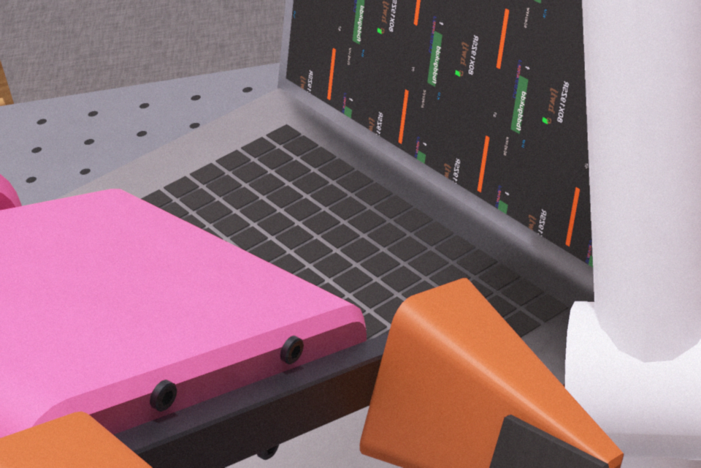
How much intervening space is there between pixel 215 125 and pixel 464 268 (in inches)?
9.19

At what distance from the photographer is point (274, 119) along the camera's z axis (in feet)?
3.49

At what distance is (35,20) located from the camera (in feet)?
8.71

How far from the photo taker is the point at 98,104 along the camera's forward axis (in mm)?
1137

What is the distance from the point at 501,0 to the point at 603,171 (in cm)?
33.5

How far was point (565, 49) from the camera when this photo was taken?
34.26 inches

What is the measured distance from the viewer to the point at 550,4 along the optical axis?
0.87m

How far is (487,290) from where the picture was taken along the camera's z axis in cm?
89.3

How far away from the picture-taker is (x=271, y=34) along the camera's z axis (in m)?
2.50

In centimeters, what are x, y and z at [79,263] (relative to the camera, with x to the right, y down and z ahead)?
(-4.7, 0.5, 29.4)

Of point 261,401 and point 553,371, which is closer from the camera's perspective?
point 261,401

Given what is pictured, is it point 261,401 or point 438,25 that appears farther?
point 438,25

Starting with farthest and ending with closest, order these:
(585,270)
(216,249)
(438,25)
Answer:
(438,25) → (585,270) → (216,249)

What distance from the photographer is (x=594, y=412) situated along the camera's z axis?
0.61 meters

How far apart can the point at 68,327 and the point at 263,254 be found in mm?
680

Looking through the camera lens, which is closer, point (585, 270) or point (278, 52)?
point (585, 270)

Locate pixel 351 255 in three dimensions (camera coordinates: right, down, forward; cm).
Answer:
(0.1, 1.2, 93.5)

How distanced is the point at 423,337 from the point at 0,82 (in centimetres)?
158.4

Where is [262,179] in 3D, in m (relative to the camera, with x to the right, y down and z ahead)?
(-0.053, -0.033, 1.010)

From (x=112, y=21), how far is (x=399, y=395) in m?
2.37

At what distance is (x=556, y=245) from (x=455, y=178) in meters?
0.09

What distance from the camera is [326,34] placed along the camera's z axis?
3.418 feet

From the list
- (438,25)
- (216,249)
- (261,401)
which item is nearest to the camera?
(261,401)
